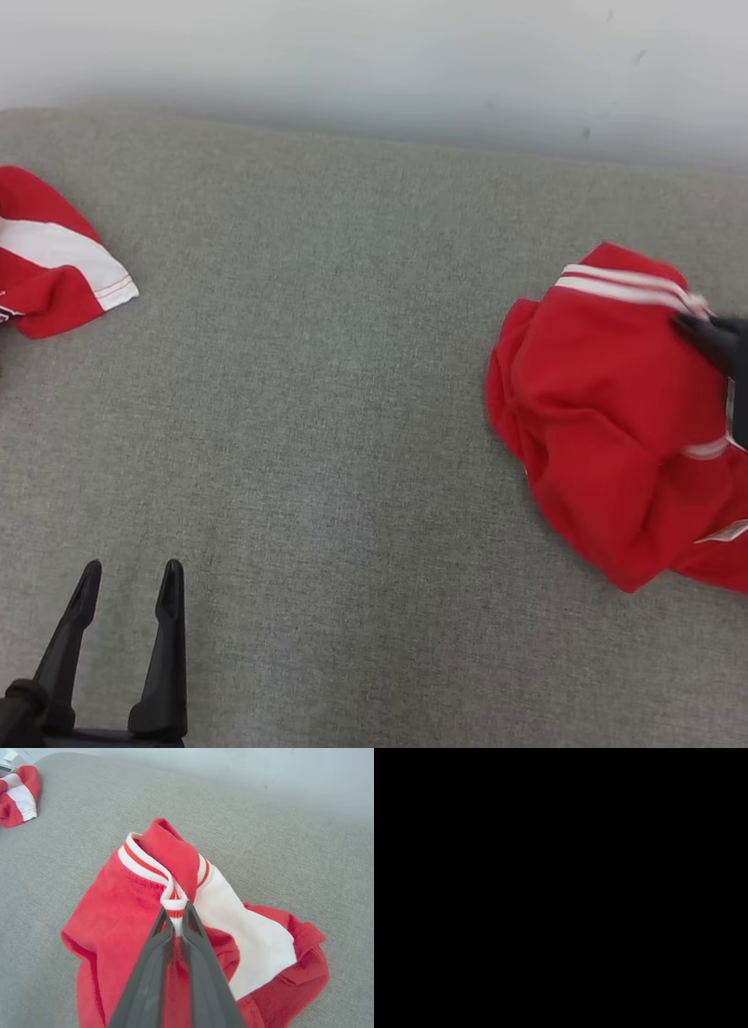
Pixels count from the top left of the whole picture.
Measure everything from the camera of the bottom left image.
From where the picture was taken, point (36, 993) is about 234 millimeters away.
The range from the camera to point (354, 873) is 228 millimeters.
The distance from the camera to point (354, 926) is 200 millimeters.
